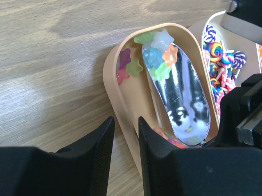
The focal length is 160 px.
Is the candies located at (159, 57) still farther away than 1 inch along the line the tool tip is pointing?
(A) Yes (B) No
A
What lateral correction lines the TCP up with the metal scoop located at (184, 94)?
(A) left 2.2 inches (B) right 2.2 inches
B
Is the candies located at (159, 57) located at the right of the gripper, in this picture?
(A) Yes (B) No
A
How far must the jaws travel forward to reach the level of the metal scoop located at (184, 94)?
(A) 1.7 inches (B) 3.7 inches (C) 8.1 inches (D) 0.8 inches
D
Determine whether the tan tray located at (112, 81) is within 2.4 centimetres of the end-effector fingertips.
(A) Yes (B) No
B
